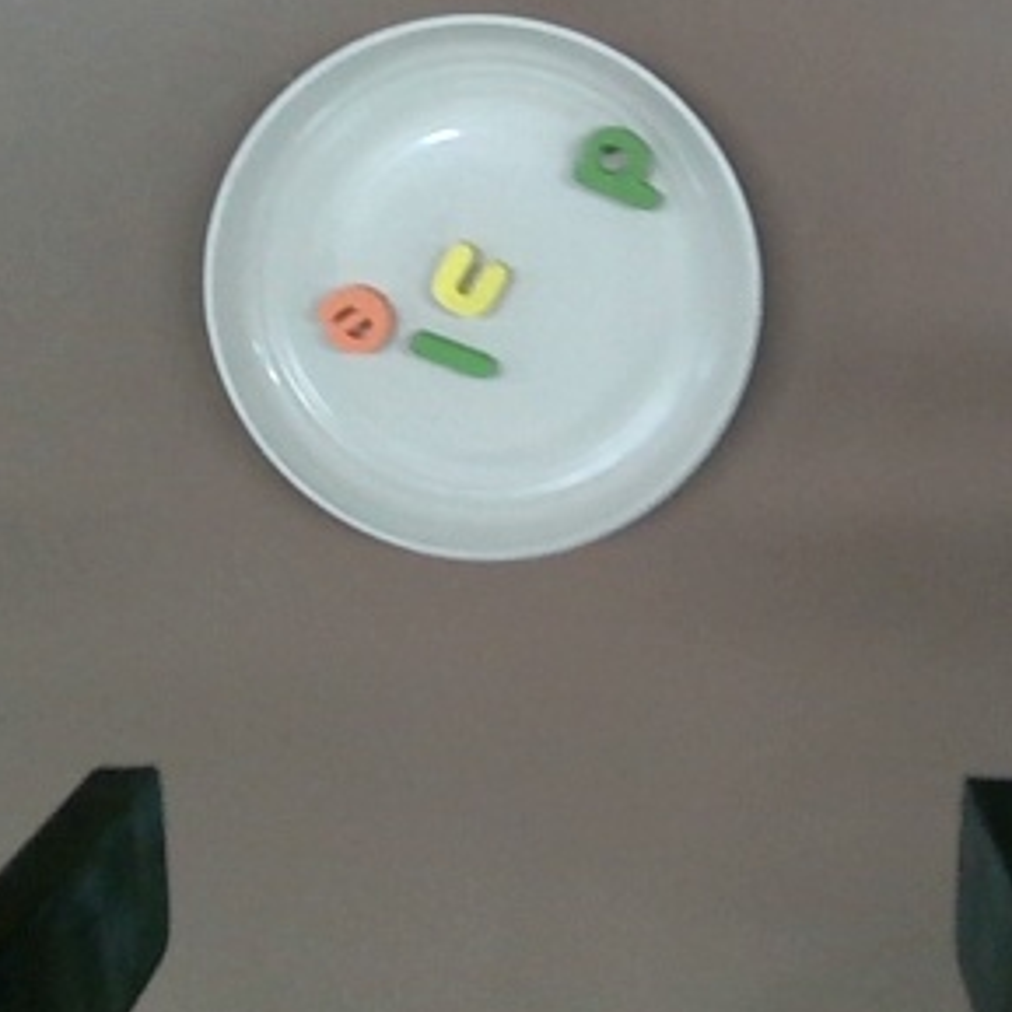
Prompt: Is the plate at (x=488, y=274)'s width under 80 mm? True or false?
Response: false

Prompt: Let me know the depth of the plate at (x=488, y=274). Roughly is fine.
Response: Its depth is about 0.50 m.

